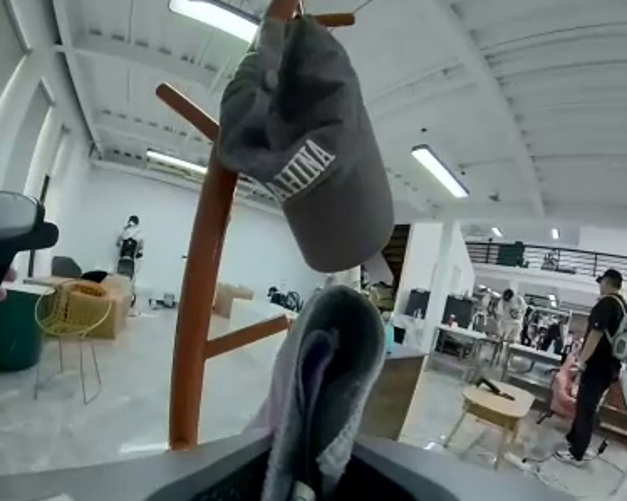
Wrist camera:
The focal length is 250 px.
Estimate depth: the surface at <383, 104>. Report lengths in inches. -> About 92.6 inches.
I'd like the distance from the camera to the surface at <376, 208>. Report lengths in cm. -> The surface at <376, 208> sits about 24.0 centimetres away.
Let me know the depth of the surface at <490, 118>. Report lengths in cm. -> I'd estimate 202.2 centimetres.
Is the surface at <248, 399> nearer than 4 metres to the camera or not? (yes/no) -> Yes
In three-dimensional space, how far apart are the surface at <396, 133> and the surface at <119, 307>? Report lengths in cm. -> Somewhere around 368.9 centimetres.
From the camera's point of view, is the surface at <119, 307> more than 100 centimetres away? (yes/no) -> Yes
